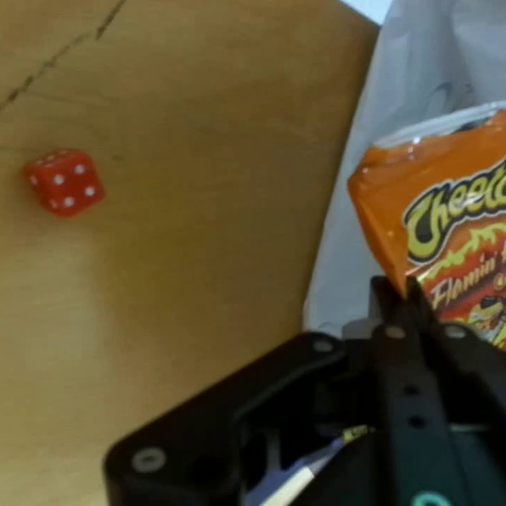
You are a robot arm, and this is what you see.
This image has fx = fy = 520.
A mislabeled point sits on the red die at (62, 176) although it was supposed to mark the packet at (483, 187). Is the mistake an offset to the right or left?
left

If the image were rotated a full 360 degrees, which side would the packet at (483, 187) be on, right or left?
right

